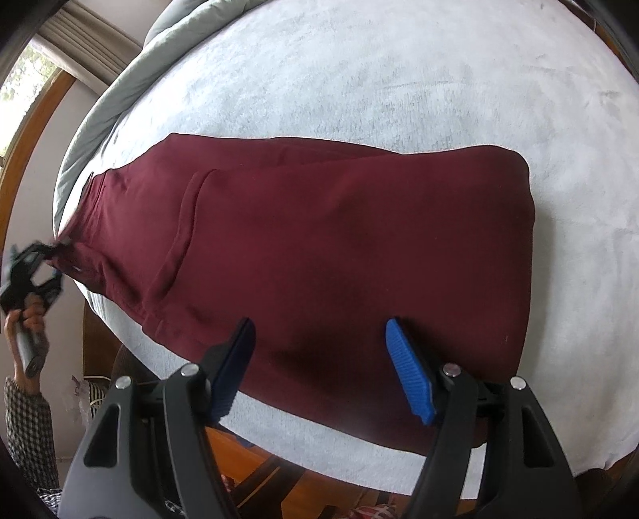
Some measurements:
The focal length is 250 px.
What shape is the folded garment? It is roughly a long rectangle with rounded corners.
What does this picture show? A folded maroon garment lies on a pale, fabric-covered surface, with a black gripper in front and a hand holding another gripper at the left.
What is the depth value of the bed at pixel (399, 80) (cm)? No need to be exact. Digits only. 18
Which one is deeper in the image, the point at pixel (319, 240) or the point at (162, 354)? point at (162, 354)
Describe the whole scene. A wide-angle view looks down on a maroon garment folded on a pale, soft cover. Black gripper jaws with blue pads reach in from the bottom, while a person in a checked sleeve holds another gripper at the garment's left end. A window and a curtain are at the upper left, and a wooden floor shows below.
